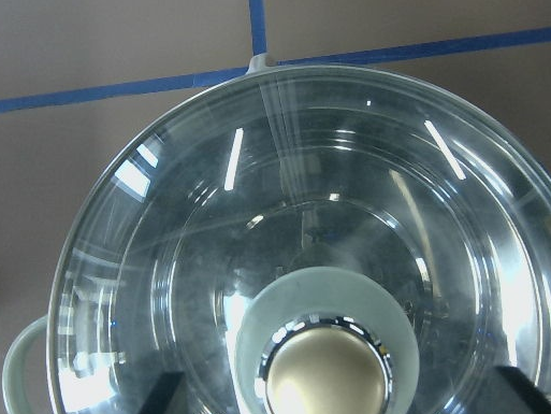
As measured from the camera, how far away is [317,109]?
0.222m

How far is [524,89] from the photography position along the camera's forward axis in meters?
0.335

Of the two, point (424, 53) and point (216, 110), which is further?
point (424, 53)

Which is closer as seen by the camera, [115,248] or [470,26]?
[115,248]

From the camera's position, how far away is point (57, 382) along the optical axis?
227 millimetres

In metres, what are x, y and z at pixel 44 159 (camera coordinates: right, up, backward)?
(-0.170, 0.035, -0.374)

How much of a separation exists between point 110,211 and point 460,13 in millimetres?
272

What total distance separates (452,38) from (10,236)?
0.352 meters

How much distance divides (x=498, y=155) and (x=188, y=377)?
0.573 feet

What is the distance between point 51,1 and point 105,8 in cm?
4.3

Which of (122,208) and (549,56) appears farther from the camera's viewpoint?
(549,56)

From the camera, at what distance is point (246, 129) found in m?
0.228

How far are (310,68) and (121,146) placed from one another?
19.9 cm

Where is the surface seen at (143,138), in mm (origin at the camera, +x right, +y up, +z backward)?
(-58, 30, -222)

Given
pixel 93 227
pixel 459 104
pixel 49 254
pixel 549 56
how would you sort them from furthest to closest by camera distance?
pixel 49 254
pixel 549 56
pixel 93 227
pixel 459 104

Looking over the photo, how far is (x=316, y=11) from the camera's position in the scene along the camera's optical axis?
1.155 ft

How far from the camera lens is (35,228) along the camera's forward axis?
0.375m

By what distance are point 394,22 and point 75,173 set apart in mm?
256

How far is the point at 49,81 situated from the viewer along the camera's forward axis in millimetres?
374

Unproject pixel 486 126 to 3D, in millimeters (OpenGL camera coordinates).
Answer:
(88, 34, -203)

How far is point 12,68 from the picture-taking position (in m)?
0.378

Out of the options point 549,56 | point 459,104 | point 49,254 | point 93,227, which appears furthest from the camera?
point 49,254

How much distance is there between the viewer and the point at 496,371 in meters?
0.136
